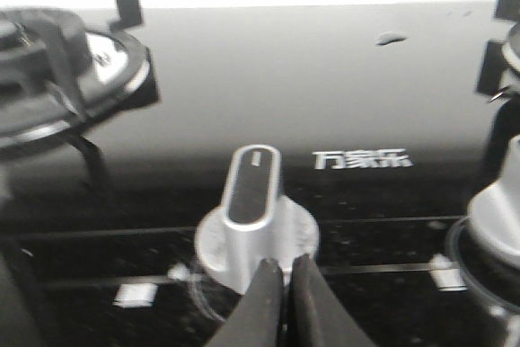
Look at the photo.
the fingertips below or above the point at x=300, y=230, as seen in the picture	Below
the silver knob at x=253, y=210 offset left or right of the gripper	Left: 1.0 cm
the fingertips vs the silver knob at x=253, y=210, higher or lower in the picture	Lower
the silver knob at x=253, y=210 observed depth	13.4 cm
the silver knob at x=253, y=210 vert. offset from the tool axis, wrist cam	Up: 1.2 cm
